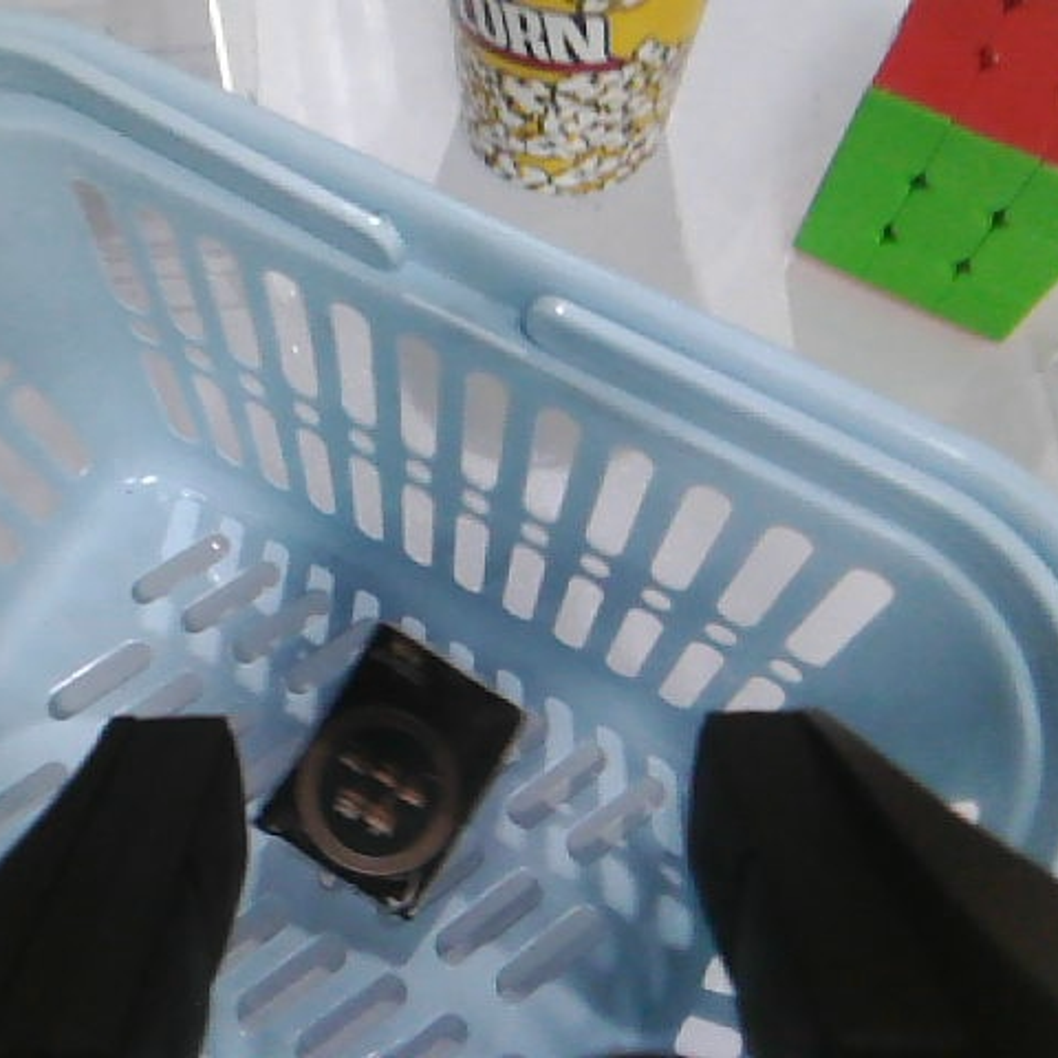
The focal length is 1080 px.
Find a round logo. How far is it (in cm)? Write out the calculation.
Pixel: (389, 790)
Edge pixels: (343, 865), (416, 719)
Size in the image = √((416 - 343)² + (865 - 719)²) = 163 px
Real size ≈ 4.9 cm
Distance = focal length · real size / size in the image = 1080 · 4.9 / 163 = 32.5 cm
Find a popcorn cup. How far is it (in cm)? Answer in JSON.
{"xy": [580, 76], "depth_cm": 38.4}
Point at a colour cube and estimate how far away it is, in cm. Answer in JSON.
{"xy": [979, 166], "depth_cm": 36.7}
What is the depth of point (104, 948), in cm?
7.9
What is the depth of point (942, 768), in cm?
23.3
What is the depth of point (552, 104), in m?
0.401
